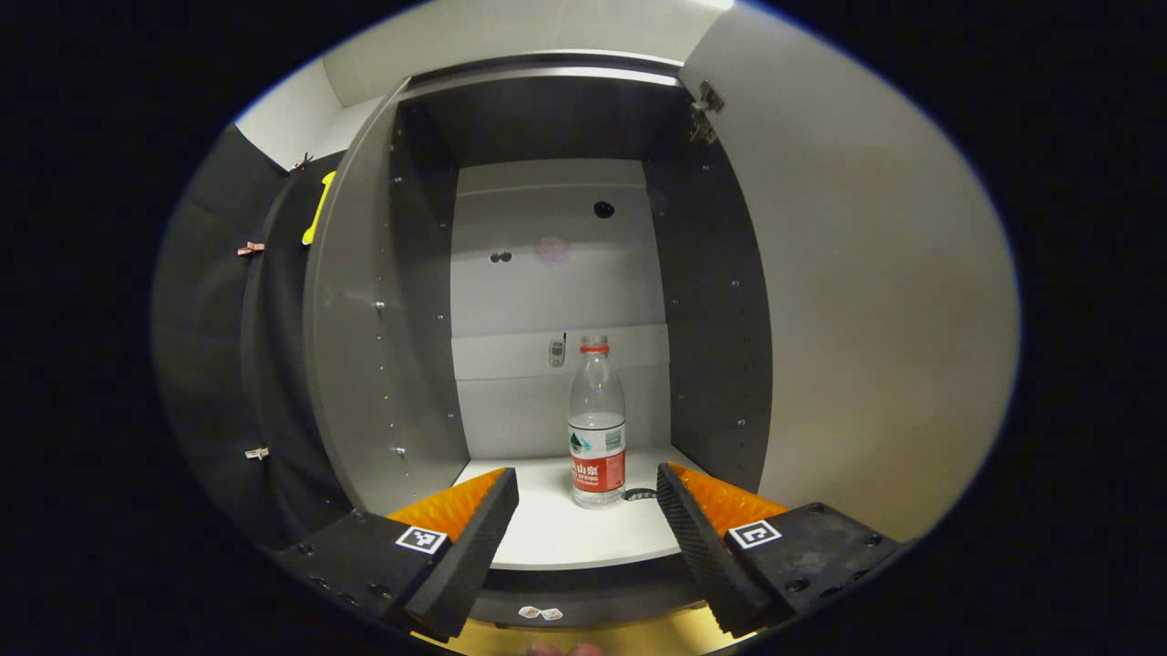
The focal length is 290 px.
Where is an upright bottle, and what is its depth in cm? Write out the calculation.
Position in the image: (597, 422)
Endpoints: (567, 423), (625, 421)
Apparent span = sqrt((625 - 567)^2 + (423 - 421)^2) = 58 px
Physical span: about 6.1 cm
Depth = focal length * physical span / apparent span = 290 * 6.1 / 58 = 30.5 cm
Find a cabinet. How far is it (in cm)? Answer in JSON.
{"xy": [383, 301], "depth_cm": 24.4}
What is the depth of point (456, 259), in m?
0.453
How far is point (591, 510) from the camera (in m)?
0.288
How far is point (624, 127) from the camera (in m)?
0.353
